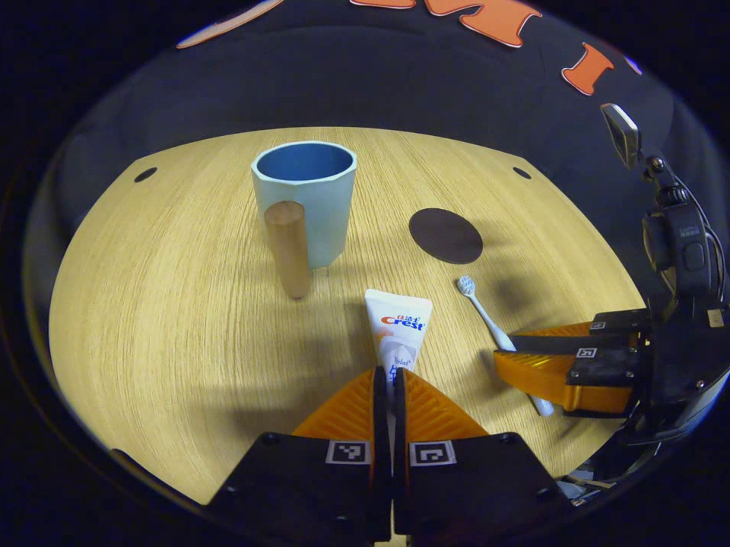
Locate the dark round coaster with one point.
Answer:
(445, 235)

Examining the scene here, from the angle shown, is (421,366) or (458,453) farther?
(421,366)

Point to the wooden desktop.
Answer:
(163, 319)

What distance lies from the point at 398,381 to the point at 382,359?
25 mm

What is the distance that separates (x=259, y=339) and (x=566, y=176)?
2.473 feet

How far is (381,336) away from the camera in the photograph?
16.0 centimetres

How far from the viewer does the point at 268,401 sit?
15.2 centimetres

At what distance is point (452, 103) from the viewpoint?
0.42 m

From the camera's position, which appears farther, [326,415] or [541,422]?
[541,422]

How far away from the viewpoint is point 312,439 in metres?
0.07

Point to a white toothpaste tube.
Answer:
(398, 323)

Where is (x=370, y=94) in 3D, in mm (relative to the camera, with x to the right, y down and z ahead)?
(-2, -456, 404)

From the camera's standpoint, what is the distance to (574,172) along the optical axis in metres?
0.40

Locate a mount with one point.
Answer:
(676,228)

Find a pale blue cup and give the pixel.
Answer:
(318,213)

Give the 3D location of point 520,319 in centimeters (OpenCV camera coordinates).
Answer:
(16.0, 5.4, 21.0)

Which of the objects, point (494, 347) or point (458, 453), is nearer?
point (458, 453)

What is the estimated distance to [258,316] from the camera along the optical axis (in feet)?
0.64

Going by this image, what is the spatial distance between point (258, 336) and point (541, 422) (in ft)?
0.92

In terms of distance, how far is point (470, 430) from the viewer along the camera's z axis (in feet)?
0.23

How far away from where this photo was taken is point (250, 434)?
0.433 feet

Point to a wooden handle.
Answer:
[288,247]

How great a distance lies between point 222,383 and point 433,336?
0.616ft
